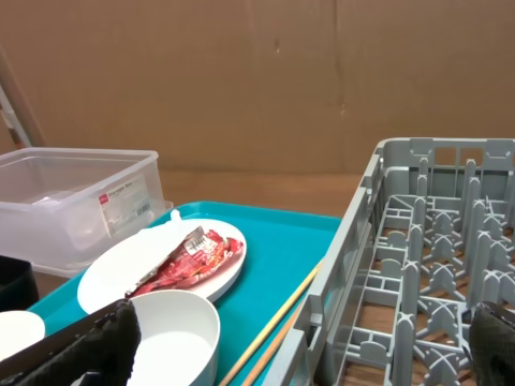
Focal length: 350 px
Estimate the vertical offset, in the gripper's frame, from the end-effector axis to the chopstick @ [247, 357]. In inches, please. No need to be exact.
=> Move 7 inches down.
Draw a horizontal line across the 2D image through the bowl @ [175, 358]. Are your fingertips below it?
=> No.
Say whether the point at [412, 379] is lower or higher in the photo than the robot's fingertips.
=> In the photo, the point at [412, 379] appears lower than the robot's fingertips.
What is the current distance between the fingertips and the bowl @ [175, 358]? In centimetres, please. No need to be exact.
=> 25 centimetres.
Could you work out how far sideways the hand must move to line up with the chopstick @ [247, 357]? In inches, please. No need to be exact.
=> 2 inches left, roughly.
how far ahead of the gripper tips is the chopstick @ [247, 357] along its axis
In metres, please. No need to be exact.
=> About 0.14 metres, forward only.
